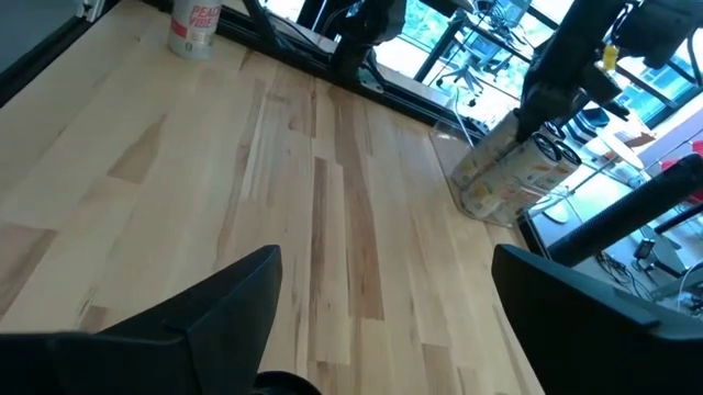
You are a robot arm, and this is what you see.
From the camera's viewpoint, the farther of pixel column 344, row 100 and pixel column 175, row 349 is pixel column 344, row 100.
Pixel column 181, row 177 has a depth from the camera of 38.0 centimeters.
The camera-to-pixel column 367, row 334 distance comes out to 36.8 centimeters.
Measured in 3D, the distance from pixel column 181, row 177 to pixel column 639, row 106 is 508.6 centimeters.
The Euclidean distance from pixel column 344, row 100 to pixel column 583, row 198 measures 351.5 centimeters.
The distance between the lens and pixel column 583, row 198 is 340.3 centimeters.
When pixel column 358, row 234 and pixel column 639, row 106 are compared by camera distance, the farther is pixel column 639, row 106.
